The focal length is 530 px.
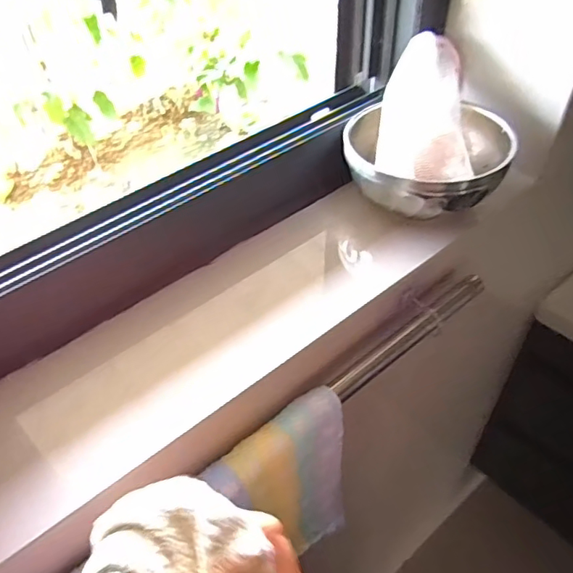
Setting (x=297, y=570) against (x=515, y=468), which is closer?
(x=297, y=570)

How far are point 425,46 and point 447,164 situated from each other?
10.7 centimetres

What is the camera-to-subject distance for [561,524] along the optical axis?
0.940 metres

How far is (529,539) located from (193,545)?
1.006m

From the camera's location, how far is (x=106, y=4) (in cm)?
206.9

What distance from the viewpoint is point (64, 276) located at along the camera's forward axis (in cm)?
40.1

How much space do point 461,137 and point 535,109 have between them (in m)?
0.064

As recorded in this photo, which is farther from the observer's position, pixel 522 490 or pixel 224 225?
pixel 522 490

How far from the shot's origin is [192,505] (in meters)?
0.214

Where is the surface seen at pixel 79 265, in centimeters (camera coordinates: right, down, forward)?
(-16.1, -1.6, 40.6)

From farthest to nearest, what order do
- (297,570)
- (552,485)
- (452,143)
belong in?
1. (552,485)
2. (452,143)
3. (297,570)

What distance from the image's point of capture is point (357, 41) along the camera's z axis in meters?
0.552

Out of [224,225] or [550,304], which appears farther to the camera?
[550,304]

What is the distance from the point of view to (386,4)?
20.04 inches

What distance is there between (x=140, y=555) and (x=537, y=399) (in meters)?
0.820

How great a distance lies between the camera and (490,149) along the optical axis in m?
0.463

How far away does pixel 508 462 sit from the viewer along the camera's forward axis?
0.972 metres

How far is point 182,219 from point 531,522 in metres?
0.924

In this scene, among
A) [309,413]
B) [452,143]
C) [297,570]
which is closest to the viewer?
[297,570]

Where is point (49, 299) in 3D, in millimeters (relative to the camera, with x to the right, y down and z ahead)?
(-183, 10, 399)

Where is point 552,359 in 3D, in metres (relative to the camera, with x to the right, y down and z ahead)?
(0.402, 0.112, 0.817)

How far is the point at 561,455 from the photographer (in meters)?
0.882

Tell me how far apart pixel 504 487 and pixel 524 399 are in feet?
0.744
